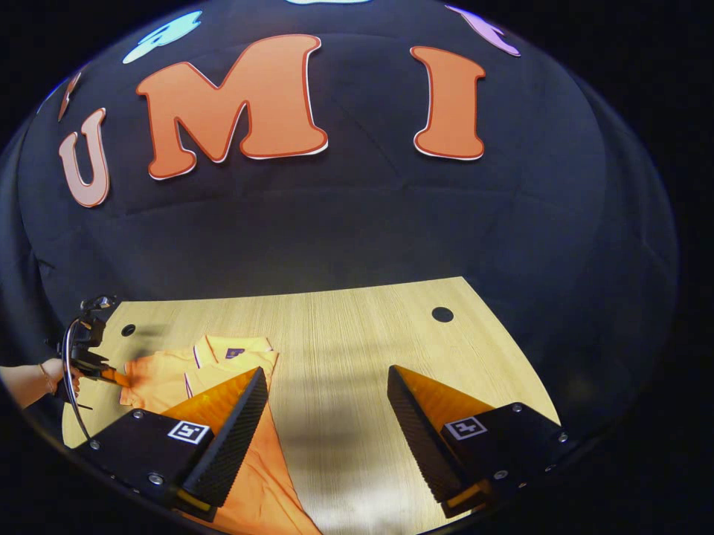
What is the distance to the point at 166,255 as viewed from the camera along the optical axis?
1.491 feet

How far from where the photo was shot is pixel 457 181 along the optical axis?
16.92 inches

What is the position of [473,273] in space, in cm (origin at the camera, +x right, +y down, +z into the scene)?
(34.1, 1.6, 63.7)

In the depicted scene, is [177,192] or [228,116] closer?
[228,116]

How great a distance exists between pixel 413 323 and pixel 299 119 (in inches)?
19.84

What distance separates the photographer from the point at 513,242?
0.558 m

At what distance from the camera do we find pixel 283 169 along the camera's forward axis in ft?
1.230

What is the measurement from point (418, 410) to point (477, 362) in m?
0.391

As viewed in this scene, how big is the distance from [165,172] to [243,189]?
17.8 centimetres

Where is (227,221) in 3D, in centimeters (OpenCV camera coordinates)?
(-26.4, -11.2, 43.0)

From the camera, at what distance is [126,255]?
0.417 metres

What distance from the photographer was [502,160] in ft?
1.292

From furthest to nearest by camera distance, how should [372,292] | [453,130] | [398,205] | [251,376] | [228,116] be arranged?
[372,292]
[398,205]
[453,130]
[228,116]
[251,376]

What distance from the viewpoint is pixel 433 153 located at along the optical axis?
382 millimetres

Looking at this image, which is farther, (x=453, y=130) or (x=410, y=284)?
(x=410, y=284)

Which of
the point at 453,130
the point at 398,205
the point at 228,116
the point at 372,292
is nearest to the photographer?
the point at 228,116

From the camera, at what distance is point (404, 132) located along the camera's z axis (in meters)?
0.351

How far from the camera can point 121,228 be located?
365mm

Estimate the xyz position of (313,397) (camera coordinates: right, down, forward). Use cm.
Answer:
(-6.4, 24.4, 33.7)

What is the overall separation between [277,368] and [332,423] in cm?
16.2

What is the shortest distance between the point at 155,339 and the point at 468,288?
0.845 meters

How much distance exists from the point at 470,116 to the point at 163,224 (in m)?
0.691

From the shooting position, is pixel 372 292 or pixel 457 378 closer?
pixel 457 378
